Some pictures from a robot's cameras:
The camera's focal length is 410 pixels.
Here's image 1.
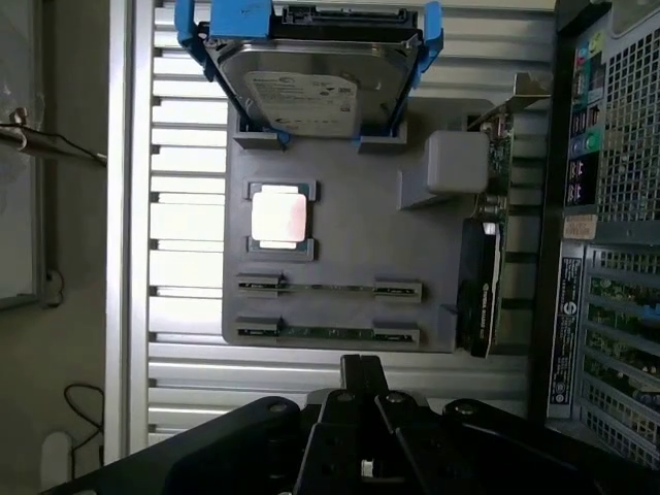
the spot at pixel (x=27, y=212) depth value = 108.0 cm
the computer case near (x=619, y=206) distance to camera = 25.6 cm
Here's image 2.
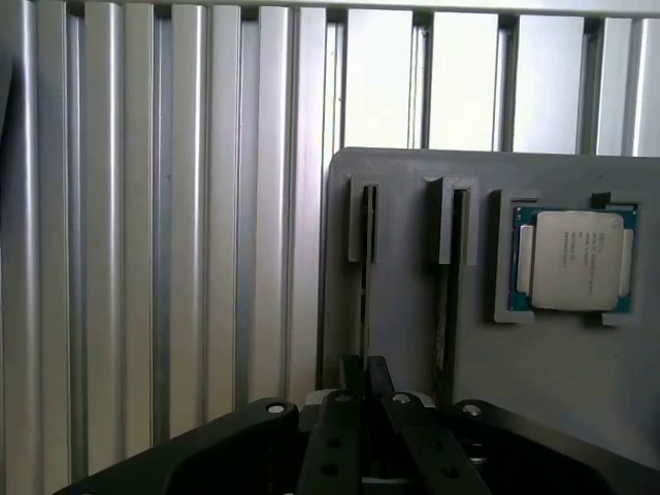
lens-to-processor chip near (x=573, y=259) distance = 17.0 cm
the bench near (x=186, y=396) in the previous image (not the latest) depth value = 34.7 cm
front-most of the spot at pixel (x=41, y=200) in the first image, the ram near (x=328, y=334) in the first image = The ram near (x=328, y=334) in the first image
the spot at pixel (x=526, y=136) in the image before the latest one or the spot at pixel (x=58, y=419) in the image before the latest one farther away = The spot at pixel (x=58, y=419) in the image before the latest one
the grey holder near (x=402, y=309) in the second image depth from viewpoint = 18.6 cm
